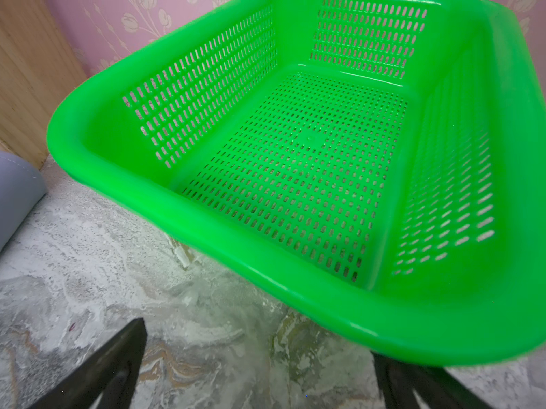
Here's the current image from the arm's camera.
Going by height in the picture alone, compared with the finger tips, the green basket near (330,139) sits higher.
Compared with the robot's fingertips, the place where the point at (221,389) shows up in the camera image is lower.
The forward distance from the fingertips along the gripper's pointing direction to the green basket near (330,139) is 20.0 cm.
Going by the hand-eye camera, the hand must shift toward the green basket up.
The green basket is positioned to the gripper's right.
